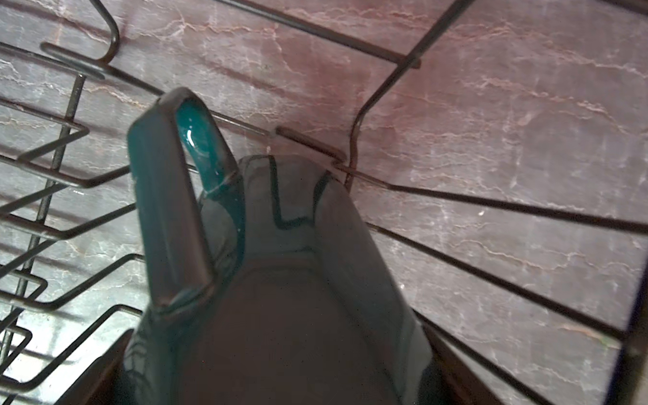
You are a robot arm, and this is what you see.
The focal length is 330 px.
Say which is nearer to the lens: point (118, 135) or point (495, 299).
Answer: point (118, 135)
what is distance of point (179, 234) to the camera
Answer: approx. 7.2 cm
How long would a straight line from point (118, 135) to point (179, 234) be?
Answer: approx. 13.4 cm
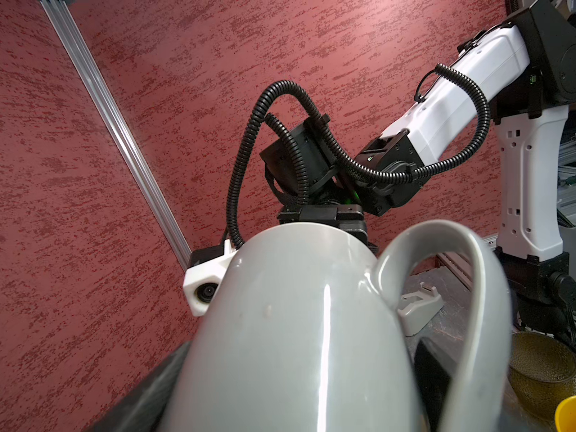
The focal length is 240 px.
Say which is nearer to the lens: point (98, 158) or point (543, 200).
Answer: point (543, 200)
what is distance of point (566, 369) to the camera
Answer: approx. 27.9 cm
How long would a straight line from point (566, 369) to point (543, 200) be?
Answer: approx. 20.0 cm
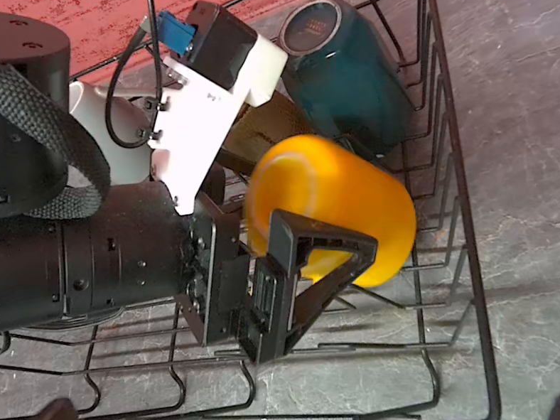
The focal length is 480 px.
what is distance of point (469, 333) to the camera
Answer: approx. 33.3 cm
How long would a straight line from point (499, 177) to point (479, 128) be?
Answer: approx. 4.4 cm
